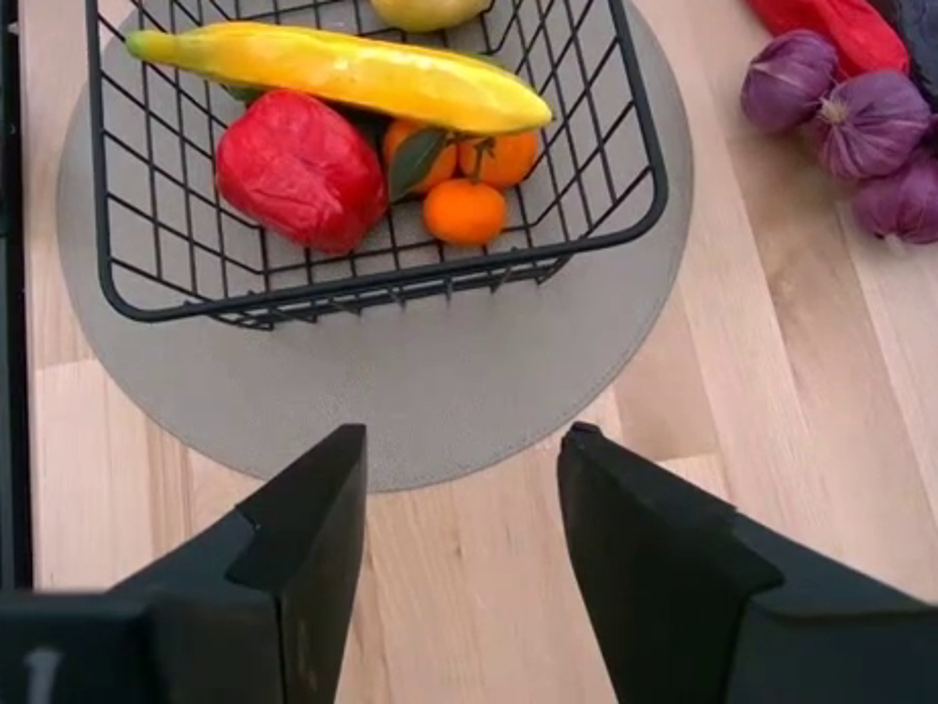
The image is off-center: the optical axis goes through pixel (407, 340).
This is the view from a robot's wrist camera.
Q1. What translation vector, in cm, points from the camera to the red pepper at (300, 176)? Axes: x right, y down, z forward.
A1. (-5.1, -7.7, 32.0)

Q2. Suppose the camera sits at the origin with axes x right, y down, z forward. Where, in cm, is the banana?
A2. (1.5, -11.5, 30.4)

